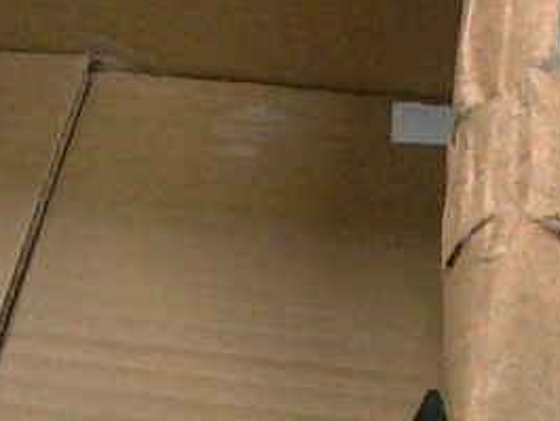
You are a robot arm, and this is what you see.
What distance separates the spot at pixel <375, 7> from the camera?
256 millimeters.
Hey, which is nearer the camera, the spot at pixel <15, 267> or the spot at pixel <552, 151>?
The spot at pixel <552, 151>.
distance from camera to the spot at pixel <110, 58>?
324 millimeters.
Which is the closer of the two, the spot at pixel <457, 396> or the spot at pixel <256, 345>?
The spot at pixel <457, 396>.
Depth to the spot at pixel <56, 13>, please.
307 millimeters.
distance the spot at pixel <552, 151> and the spot at pixel <256, 345>
198 millimeters.
